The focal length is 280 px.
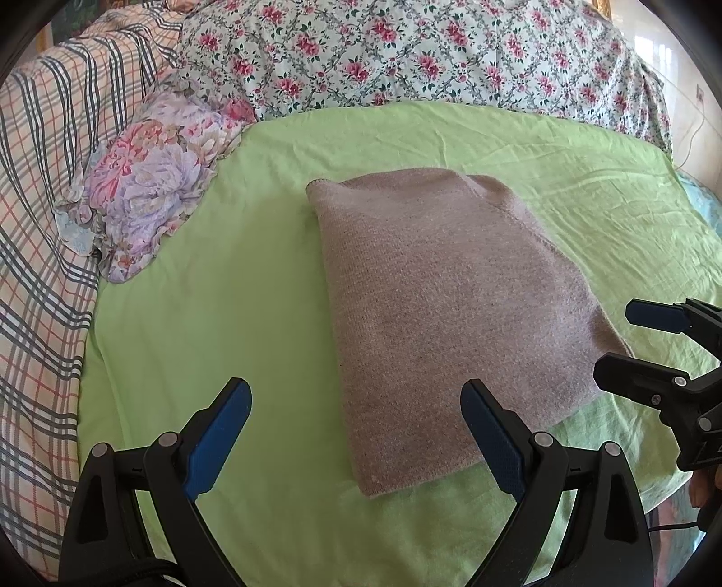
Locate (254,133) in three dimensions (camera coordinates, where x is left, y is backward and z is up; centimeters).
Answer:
(21.0, -46.2, 34.6)

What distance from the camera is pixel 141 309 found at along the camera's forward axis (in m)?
0.272

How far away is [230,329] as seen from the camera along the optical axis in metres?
0.245

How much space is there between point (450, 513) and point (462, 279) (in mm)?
158

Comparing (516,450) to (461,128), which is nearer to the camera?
(516,450)

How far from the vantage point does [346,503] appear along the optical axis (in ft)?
0.477

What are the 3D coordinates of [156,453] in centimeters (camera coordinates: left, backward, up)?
(5.9, -5.7, -4.4)

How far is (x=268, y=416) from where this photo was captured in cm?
19.2

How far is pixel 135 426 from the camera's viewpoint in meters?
0.188

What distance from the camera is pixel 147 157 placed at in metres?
0.331

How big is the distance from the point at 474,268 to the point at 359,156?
307 millimetres

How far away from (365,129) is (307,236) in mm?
279

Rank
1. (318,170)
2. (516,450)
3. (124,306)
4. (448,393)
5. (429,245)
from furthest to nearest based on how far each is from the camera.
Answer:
(318,170) > (124,306) > (429,245) > (448,393) > (516,450)

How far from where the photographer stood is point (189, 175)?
39.8 cm

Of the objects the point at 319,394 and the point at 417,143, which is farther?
the point at 417,143

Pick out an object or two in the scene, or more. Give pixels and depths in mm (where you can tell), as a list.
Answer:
- flowered pillow (149, 181): 332 mm
- green sheet (216, 316): 256 mm
- floral quilt (406, 54)
- plaid blanket (40, 226)
- folded sweater (446, 307): 170 mm

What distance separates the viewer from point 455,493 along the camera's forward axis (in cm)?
13.8

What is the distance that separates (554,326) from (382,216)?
0.162m
